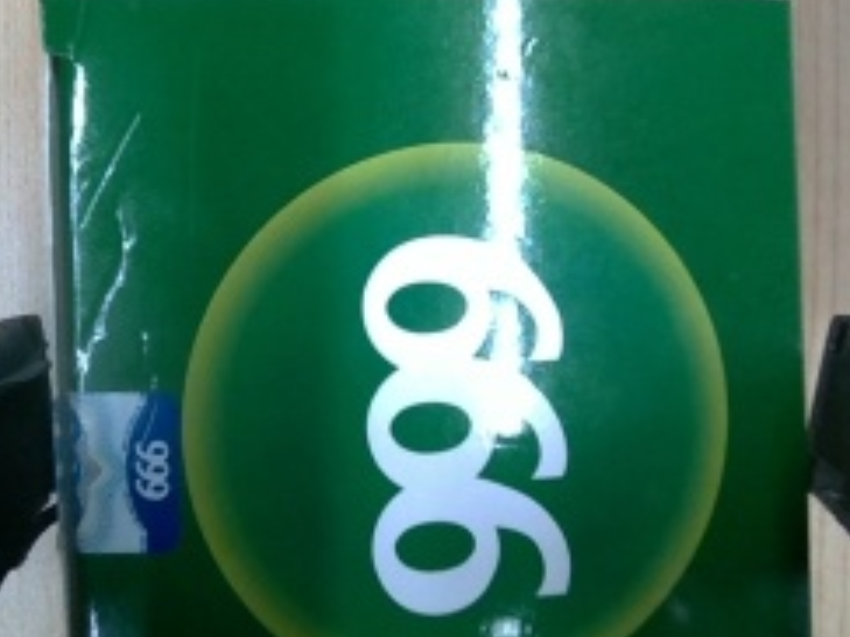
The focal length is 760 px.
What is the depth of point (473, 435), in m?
0.074
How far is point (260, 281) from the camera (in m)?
0.073
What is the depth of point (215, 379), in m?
0.072
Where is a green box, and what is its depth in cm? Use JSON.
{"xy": [425, 253], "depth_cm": 7.4}
